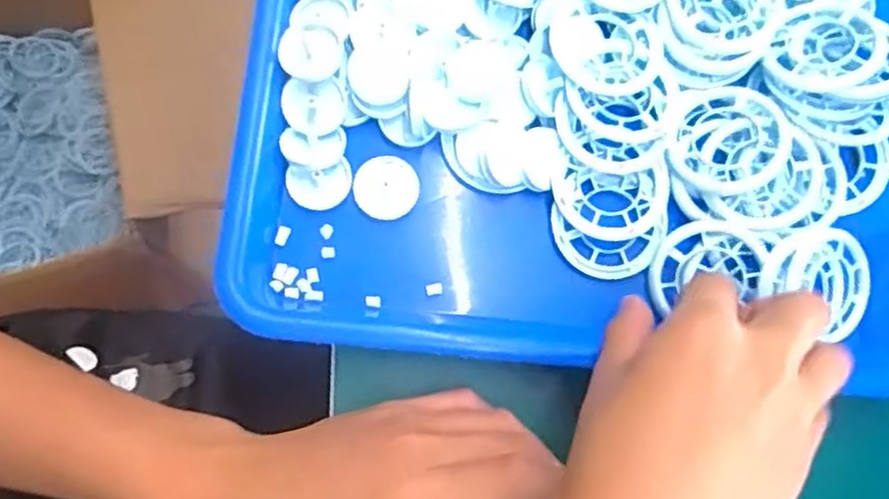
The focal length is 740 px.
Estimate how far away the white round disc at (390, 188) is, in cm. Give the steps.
Endpoints: (351, 189), (420, 189)
True span ≈ 3.4 cm
Span in the image = 420 - 351 = 69 px
Distance from the camera = focal length · true span / span in the image = 740 · 3.4 / 69 = 36.5 cm
